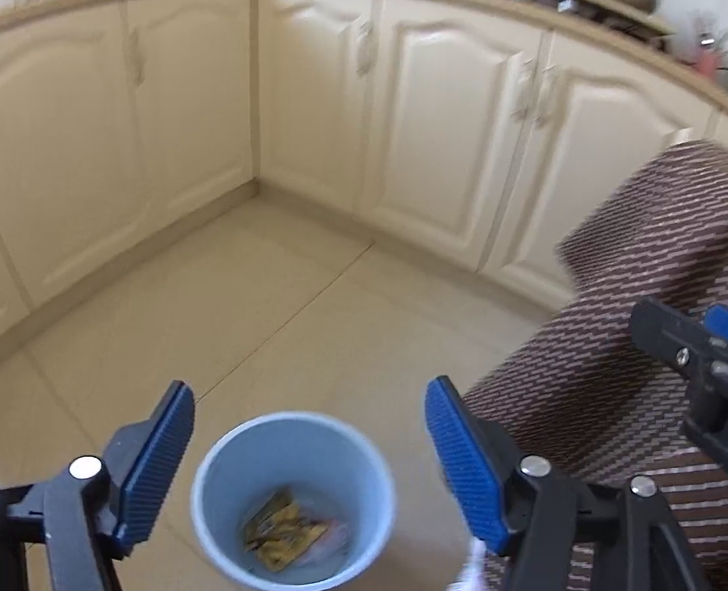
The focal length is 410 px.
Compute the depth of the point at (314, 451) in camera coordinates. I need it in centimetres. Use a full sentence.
The distance from the camera to the point at (314, 451) is 56.9 cm.

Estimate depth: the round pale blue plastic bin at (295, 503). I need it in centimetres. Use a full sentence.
From the lens, the round pale blue plastic bin at (295, 503) is about 60.0 cm away.

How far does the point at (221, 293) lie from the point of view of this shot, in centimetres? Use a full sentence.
Relative to the camera, the point at (221, 293) sits at a depth of 100.5 cm.

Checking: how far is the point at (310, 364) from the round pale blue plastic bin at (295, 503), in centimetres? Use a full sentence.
The distance of the point at (310, 364) from the round pale blue plastic bin at (295, 503) is about 34.5 cm.

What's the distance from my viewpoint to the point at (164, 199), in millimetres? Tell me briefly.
The point at (164, 199) sits 1006 mm from the camera.

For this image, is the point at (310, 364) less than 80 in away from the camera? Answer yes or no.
Yes

